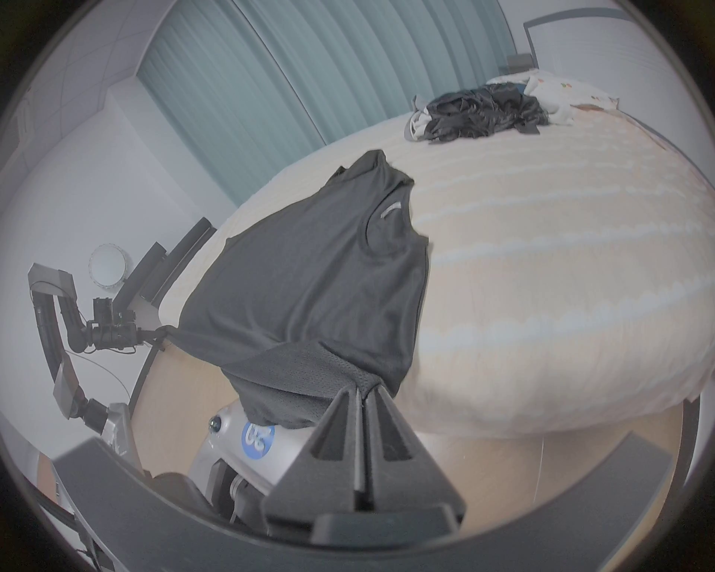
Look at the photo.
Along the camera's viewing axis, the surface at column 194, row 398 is 0.852 metres out.
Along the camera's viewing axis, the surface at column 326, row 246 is 0.255 metres out.
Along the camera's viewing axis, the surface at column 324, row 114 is 1.293 metres out.
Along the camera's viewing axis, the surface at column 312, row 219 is 0.349 metres out.
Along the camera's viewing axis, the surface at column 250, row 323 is 0.239 metres out.
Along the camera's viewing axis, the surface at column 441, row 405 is 0.128 metres out.
